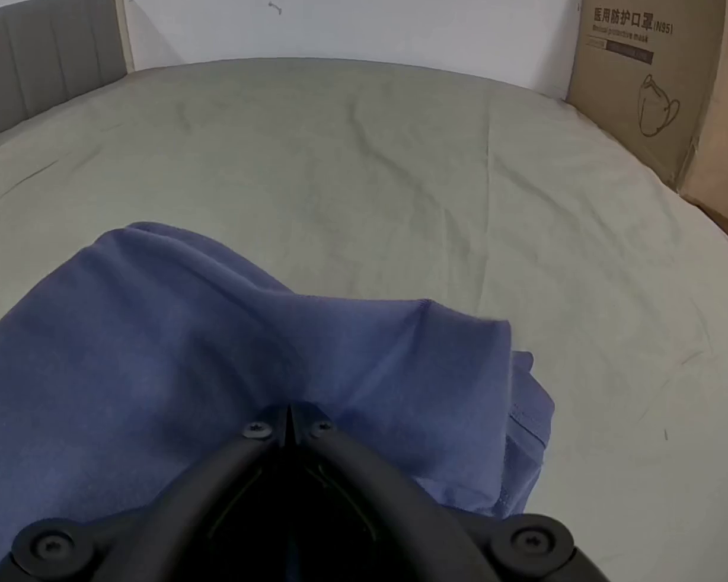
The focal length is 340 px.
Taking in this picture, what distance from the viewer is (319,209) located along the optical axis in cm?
23.5

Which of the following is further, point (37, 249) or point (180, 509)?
point (37, 249)

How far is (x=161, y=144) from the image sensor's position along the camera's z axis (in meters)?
0.31

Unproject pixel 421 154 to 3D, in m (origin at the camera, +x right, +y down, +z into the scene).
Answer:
(0.062, -0.135, 0.322)

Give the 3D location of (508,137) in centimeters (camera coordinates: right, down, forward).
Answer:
(20.4, -20.0, 40.6)

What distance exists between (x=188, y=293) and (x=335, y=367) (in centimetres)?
7.0

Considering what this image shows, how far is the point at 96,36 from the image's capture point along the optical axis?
2.011ft

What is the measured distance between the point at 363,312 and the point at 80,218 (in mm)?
250

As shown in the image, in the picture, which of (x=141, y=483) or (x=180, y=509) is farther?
(x=141, y=483)

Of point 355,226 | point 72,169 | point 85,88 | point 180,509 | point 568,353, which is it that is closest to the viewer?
point 180,509

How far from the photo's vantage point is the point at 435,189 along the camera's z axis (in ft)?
0.89

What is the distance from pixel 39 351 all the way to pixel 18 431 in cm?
3.9

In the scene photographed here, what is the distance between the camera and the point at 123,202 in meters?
0.23

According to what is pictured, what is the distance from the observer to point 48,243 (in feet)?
0.59

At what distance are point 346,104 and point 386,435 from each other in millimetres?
451

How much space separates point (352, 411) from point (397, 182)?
208 millimetres

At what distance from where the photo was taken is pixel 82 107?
1.581 ft

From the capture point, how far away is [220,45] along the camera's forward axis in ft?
2.69

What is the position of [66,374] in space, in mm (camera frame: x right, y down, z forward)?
(-121, 39, 100)

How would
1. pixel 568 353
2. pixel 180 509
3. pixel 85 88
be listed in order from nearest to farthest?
pixel 180 509 → pixel 568 353 → pixel 85 88

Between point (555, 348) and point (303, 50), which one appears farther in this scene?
point (303, 50)

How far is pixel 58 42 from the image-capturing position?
0.49 meters

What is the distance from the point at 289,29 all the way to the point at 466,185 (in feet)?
2.96
